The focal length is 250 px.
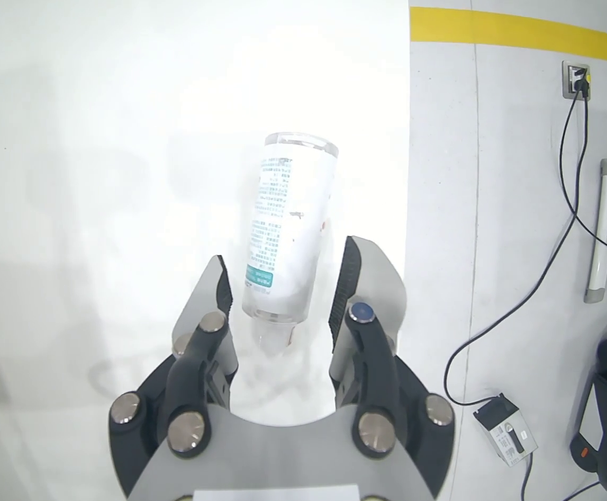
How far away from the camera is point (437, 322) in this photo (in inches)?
32.27

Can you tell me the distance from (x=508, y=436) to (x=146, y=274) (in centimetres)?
121.3

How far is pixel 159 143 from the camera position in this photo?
0.479 ft

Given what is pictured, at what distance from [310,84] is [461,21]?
37.32 inches

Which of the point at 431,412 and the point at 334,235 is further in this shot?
the point at 334,235

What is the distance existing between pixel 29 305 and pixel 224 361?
6.80 inches

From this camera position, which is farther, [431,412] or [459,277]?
[459,277]

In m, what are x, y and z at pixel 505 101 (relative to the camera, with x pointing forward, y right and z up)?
(0.747, 0.626, 0.456)

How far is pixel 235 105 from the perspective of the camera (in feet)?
0.480

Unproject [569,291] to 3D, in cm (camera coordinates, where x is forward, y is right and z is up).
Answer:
(84.5, 91.8, -14.4)

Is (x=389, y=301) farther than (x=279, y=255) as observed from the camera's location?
No

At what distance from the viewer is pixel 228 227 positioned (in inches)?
6.24

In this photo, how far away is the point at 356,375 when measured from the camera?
0.245ft

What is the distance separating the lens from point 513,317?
839mm

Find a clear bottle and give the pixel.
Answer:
[288, 226]

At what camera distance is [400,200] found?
0.165 metres

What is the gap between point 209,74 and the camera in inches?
5.57

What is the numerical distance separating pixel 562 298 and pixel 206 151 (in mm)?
1203
